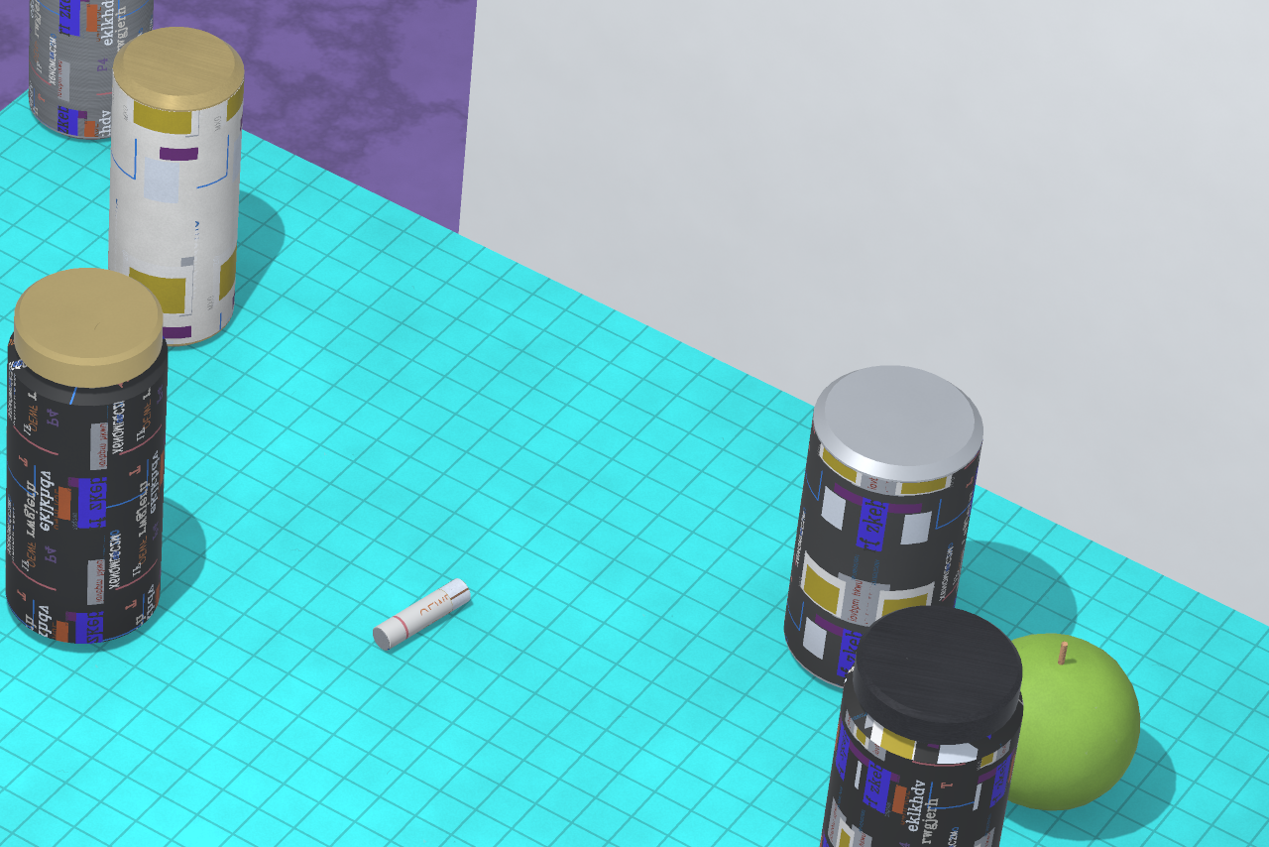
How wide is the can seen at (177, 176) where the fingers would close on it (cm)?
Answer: Around 5 cm.
